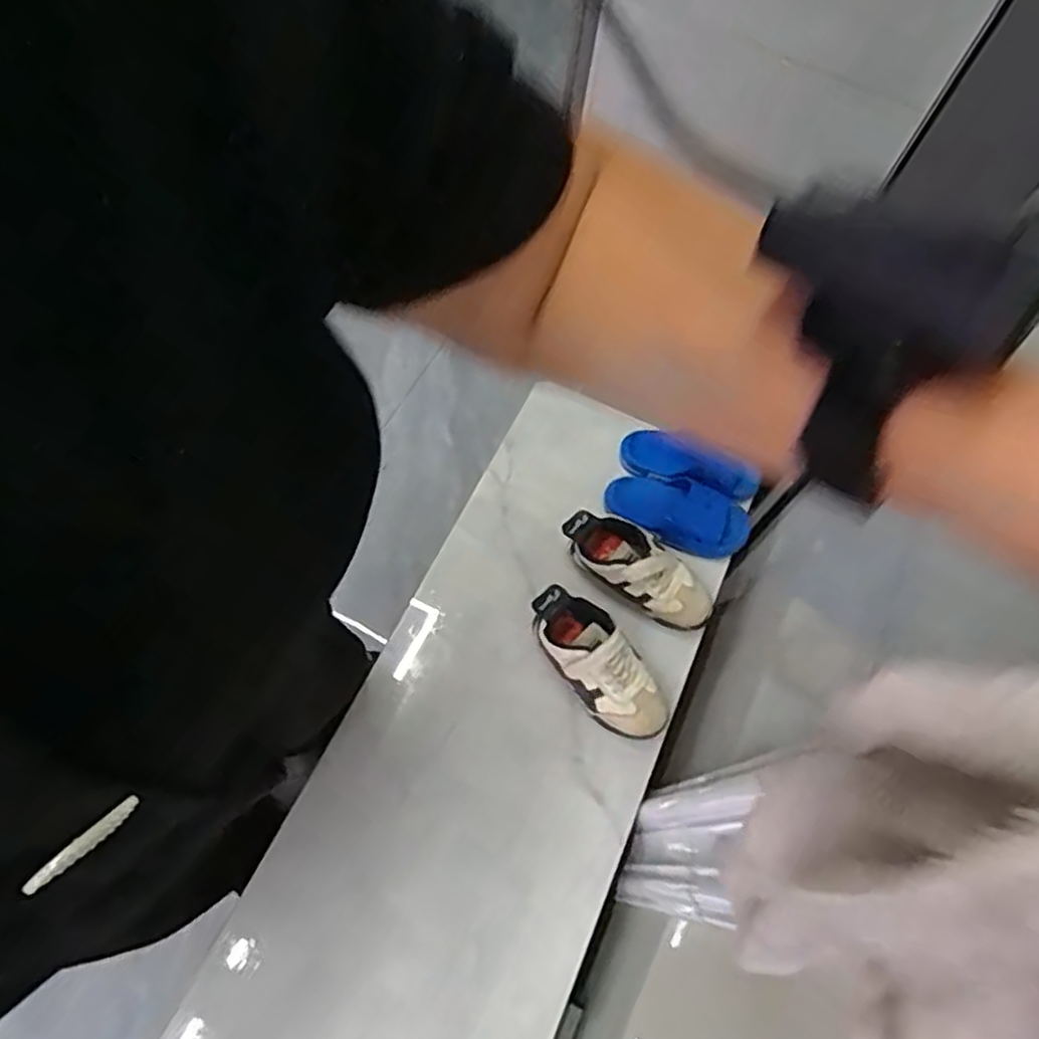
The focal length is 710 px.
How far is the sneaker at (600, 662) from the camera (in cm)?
78.0
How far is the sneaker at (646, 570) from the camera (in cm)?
81.0
